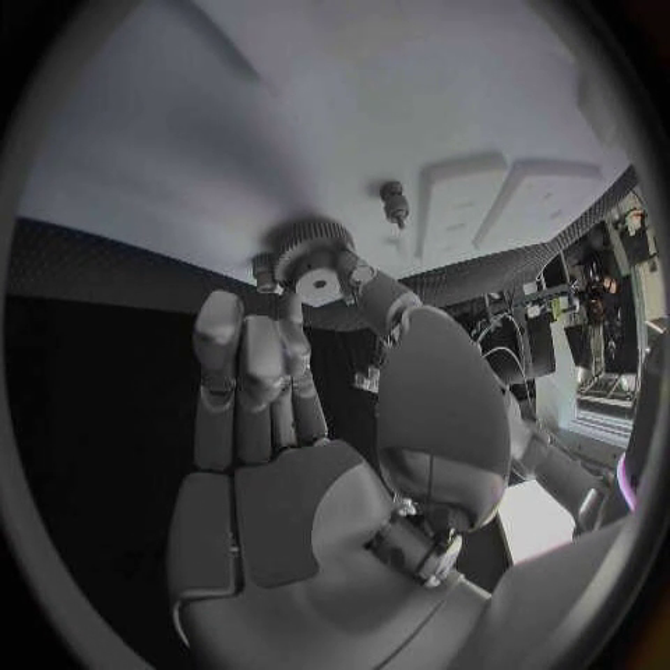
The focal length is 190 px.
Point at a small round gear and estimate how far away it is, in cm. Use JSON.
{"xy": [306, 237], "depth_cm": 10.6}
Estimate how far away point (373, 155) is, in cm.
7.1
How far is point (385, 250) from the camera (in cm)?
16.2
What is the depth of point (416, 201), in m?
0.102
